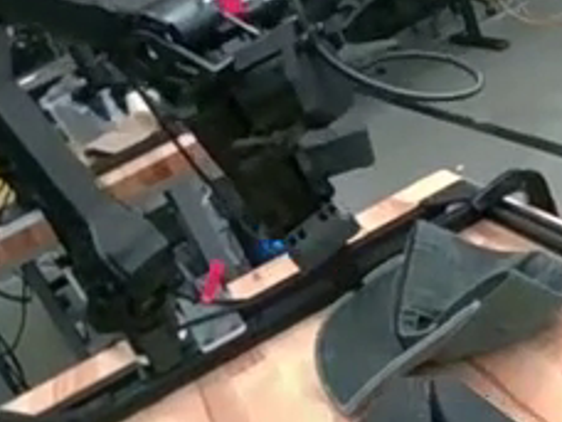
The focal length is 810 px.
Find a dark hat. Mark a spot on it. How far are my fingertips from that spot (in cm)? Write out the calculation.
Where the fingertips would meet: at (441, 419), depth ≈ 10.9 cm
Dark hat: at (442, 324), depth ≈ 64.9 cm
Ahead = object depth - fingertip depth = 64.9 - 10.9 = 54.0 cm
Right of the fingertips ≈ 5.3 cm
Down from the fingertips ≈ 1.5 cm
Distance = sqrt(ahead^2 + right^2 + down^2) = sqrt(54.0^2 + 5.3^2 + 1.5^2) = 54.3 cm
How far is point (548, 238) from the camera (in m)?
0.763
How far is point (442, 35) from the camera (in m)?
5.016
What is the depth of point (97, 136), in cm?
204.2
